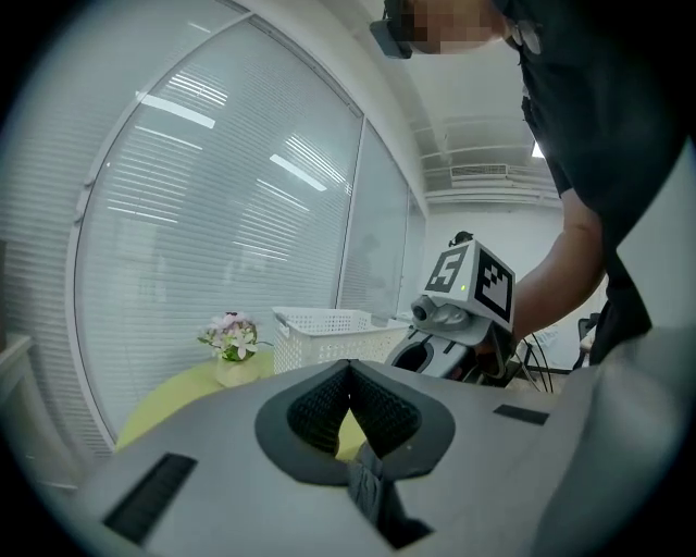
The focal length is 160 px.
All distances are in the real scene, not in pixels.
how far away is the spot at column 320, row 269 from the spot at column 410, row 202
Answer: roughly 171.5 cm
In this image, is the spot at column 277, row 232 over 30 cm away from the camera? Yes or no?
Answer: yes
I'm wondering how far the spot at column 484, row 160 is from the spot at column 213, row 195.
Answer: roughly 359.9 cm
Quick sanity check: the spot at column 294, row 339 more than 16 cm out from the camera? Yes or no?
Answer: yes
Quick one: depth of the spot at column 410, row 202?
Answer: roughly 192.0 cm
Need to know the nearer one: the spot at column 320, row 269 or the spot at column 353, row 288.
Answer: the spot at column 320, row 269
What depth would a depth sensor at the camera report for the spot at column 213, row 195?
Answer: roughly 40.5 cm
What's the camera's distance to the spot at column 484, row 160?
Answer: roughly 193.5 cm
